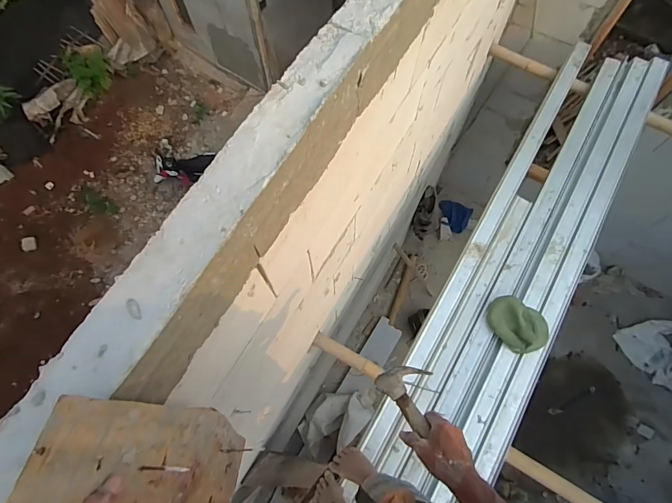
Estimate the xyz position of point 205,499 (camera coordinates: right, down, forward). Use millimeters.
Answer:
(-182, 345, 490)

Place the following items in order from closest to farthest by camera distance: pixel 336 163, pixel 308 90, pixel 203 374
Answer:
1. pixel 308 90
2. pixel 203 374
3. pixel 336 163

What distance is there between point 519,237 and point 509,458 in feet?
2.97

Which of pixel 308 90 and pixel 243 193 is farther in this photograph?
pixel 308 90

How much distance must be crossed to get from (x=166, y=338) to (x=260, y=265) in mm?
196

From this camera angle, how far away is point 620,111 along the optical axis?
78.00 inches

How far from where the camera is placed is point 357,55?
0.52 metres

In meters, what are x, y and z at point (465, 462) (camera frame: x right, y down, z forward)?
(0.183, 0.302, 0.516)

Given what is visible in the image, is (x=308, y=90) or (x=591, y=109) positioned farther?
(x=591, y=109)

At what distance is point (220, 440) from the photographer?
1.718 ft

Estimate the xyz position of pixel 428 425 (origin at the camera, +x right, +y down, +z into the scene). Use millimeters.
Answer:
(146, 280, 582)

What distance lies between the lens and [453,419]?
4.485 feet

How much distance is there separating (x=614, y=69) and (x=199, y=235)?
8.277 feet

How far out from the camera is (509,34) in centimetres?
241.7

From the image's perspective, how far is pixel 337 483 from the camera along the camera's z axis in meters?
1.26

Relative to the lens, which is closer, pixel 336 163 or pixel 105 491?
pixel 105 491

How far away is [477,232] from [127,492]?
1.60 m

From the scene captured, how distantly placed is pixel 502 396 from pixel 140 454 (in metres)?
1.38

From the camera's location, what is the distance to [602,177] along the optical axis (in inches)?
71.01

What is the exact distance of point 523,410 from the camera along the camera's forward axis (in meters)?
1.39

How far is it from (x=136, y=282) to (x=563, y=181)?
1931 mm

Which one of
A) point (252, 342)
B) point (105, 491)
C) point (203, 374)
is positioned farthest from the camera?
point (252, 342)

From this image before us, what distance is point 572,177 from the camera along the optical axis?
70.87 inches
